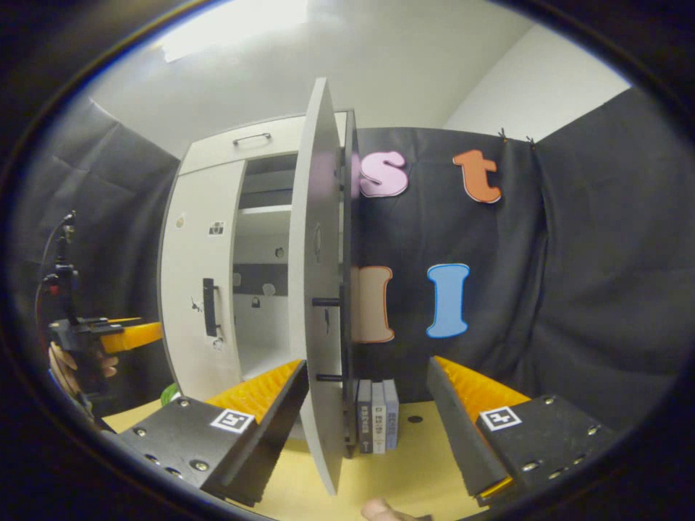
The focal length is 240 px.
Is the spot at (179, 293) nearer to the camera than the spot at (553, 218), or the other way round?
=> That's the spot at (179, 293).
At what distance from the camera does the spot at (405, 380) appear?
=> Maybe 77.1 cm.
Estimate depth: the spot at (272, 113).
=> The spot at (272, 113) sits about 150.0 cm away.
